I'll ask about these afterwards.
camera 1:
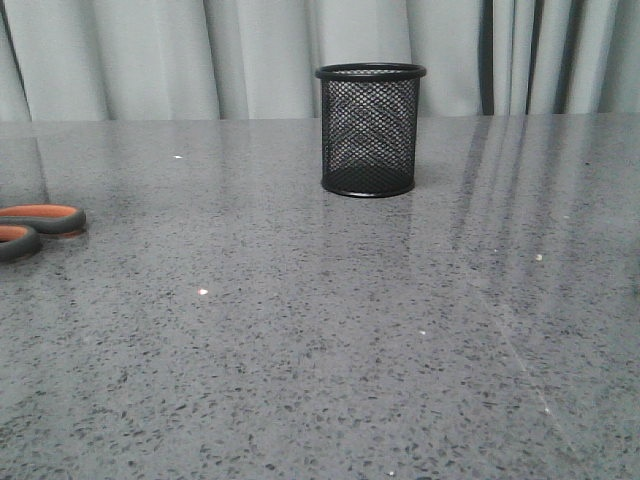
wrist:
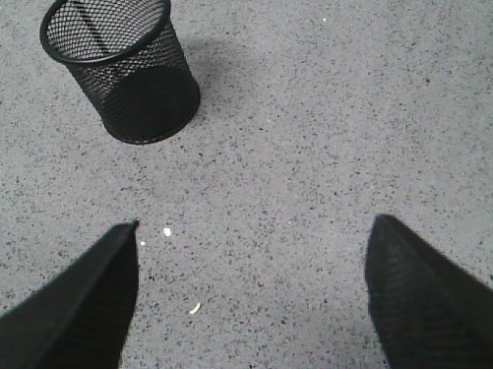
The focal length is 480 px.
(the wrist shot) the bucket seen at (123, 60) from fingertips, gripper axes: 0.080 m left, 0.002 m up, 0.200 m forward
